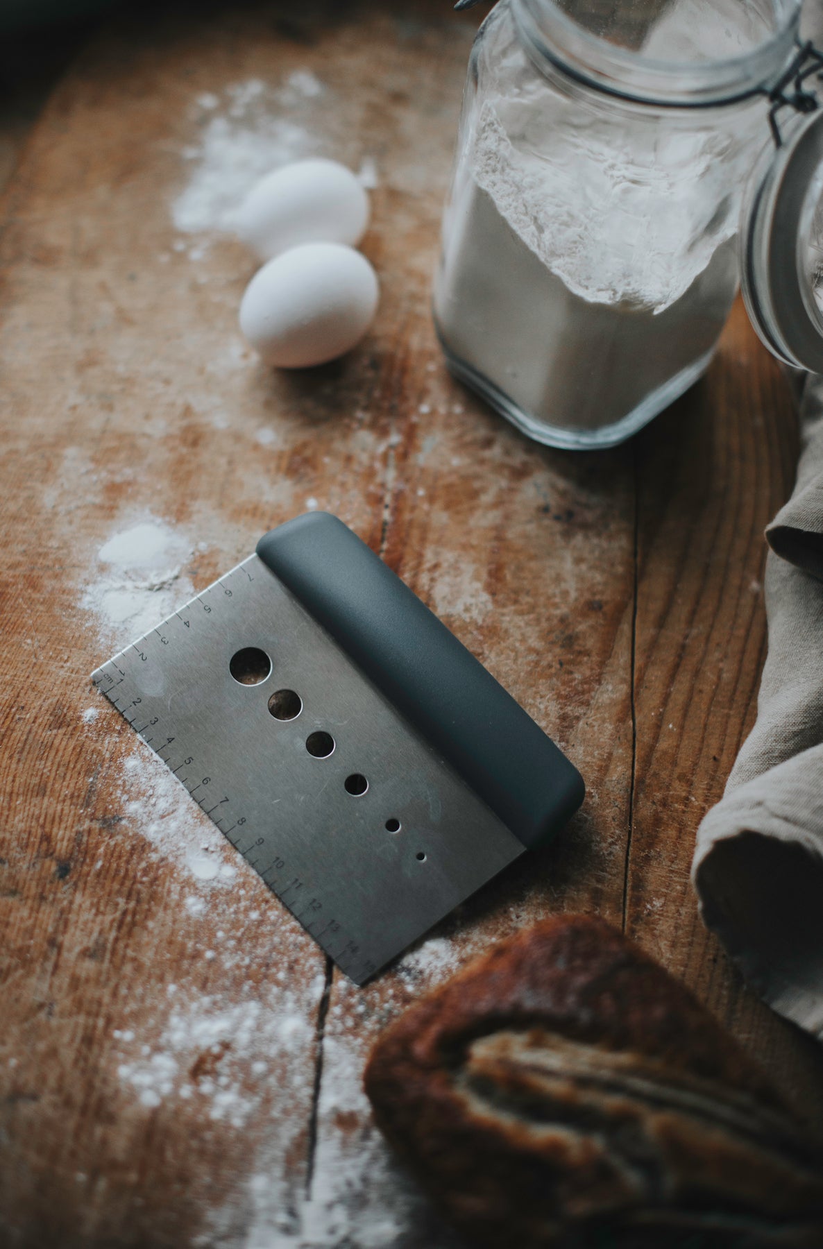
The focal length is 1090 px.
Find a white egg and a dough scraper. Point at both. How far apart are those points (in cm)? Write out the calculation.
White egg: at (309, 305), depth ≈ 41.9 cm
Dough scraper: at (343, 741), depth ≈ 38.0 cm
Difference across the image ≈ 16.4 cm
Depth difference = 41.9 - 38.0 = 3.9 cm
Total distance = √(difference across the image² + depth difference²) = √(16.4² + 3.9²) = 16.9 cm
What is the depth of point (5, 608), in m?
0.398
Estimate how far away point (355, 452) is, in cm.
43.9
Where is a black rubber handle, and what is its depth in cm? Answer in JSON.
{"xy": [427, 674], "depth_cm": 37.6}
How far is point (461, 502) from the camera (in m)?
0.432
